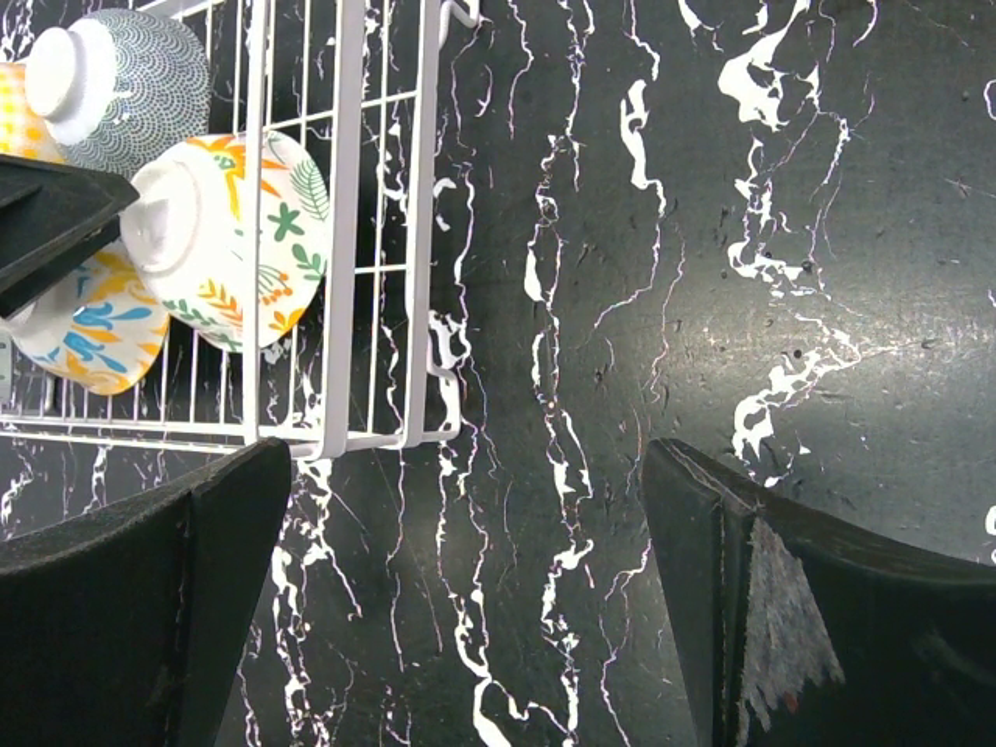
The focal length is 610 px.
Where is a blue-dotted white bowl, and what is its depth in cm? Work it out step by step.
Pixel: (115, 81)
Opposite edges: (48, 128), (196, 39)
Apparent size = sqrt((196 - 48)^2 + (128 - 39)^2) = 173 px
True size: about 9.7 cm
Distance from the camera = focal length * true size / apparent size = 610 * 9.7 / 173 = 34.2 cm
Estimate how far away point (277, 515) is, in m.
0.139
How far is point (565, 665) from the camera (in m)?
0.295
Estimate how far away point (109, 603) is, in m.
0.077
